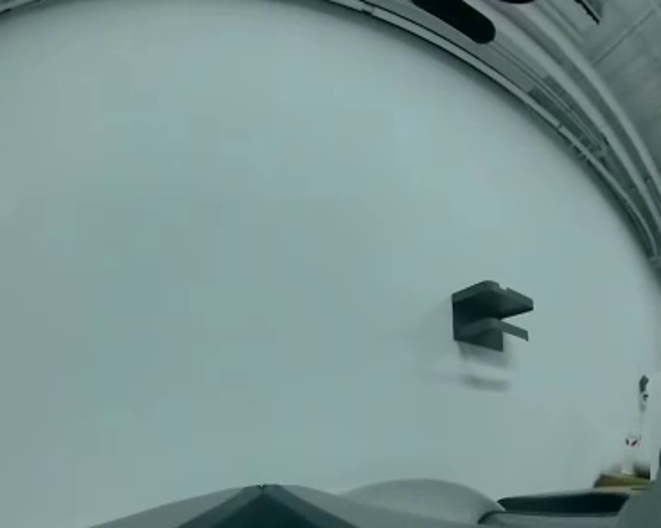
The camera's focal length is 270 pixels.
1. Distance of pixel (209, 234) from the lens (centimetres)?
~42.1 cm.
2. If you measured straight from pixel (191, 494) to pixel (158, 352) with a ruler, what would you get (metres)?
~0.212 m.
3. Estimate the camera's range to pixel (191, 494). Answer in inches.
~9.5 in.
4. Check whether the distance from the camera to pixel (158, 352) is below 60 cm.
Yes.
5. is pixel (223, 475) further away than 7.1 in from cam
Yes.
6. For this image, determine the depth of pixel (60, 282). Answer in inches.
~11.4 in.
